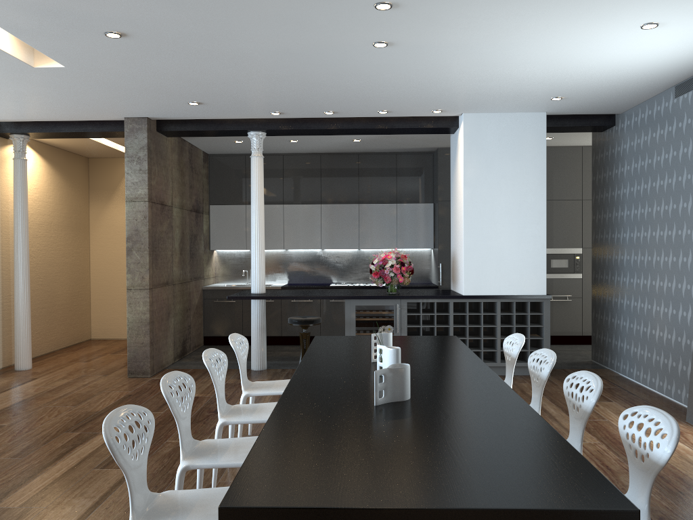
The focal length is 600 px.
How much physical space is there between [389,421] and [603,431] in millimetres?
2983

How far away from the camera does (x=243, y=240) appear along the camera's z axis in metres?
9.58

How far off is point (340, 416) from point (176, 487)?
0.92 metres

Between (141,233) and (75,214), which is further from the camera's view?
(75,214)

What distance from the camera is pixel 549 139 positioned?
27.5 ft

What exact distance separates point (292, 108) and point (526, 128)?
8.64 feet

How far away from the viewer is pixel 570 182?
8.99 metres

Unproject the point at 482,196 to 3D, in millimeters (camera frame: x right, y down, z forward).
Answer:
(1536, -724, 6795)

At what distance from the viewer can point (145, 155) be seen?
689 centimetres

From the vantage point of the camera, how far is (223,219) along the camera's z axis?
9.58 meters

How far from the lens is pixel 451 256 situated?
25.3ft

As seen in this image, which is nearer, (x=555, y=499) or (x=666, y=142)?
(x=555, y=499)

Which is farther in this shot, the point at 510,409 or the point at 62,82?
the point at 62,82

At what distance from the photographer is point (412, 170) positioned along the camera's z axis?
9.47 metres

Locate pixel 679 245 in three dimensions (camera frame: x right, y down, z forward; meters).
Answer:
(3.11, -0.14, 5.60)

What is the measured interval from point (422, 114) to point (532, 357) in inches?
147

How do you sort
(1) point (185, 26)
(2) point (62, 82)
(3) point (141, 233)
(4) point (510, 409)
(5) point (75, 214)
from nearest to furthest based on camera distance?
(4) point (510, 409)
(1) point (185, 26)
(2) point (62, 82)
(3) point (141, 233)
(5) point (75, 214)

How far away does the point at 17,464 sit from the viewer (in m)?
4.13

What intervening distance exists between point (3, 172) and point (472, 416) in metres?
7.14

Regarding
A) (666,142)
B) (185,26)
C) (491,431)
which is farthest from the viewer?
(666,142)

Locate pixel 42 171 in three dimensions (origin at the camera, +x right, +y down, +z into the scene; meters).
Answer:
(-4.28, -1.25, 8.47)

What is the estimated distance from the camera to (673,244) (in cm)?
571

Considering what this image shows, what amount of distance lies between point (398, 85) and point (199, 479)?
3887 mm
